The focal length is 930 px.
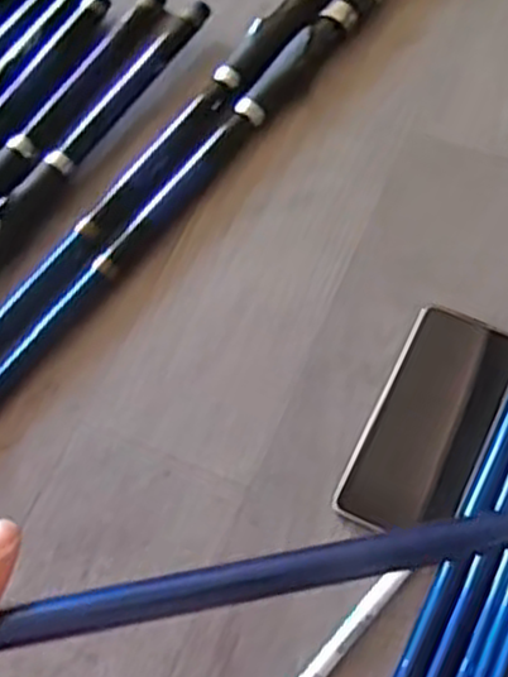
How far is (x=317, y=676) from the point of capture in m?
0.536

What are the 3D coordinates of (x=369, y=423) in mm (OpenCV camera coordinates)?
(75, 55, 599)

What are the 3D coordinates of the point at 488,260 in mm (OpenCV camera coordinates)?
(167, -56, 653)

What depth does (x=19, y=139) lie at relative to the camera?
0.706 metres

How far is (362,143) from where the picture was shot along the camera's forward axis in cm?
70.4

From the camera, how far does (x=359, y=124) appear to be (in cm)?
71.3

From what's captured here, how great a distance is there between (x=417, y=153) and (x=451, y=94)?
0.218ft

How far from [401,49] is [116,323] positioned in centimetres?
32.2

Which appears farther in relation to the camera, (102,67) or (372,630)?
(102,67)

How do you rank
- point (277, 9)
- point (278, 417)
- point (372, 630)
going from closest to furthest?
point (372, 630), point (278, 417), point (277, 9)

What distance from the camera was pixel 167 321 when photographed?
2.135 feet

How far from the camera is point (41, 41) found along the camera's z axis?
0.746m

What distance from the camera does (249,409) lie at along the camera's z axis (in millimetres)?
624

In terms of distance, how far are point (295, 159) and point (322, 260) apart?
89 mm

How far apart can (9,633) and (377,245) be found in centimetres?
42.4

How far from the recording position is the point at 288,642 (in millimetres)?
546

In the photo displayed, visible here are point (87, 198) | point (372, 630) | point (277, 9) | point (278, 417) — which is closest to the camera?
point (372, 630)

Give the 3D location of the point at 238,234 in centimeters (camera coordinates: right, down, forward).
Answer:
(-1.1, -7.6, 67.7)

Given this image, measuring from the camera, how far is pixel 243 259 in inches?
26.32

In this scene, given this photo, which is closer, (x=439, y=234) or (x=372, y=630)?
(x=372, y=630)

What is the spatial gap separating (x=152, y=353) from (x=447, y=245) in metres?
0.224

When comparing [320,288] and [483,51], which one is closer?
[320,288]

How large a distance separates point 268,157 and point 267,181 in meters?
0.021
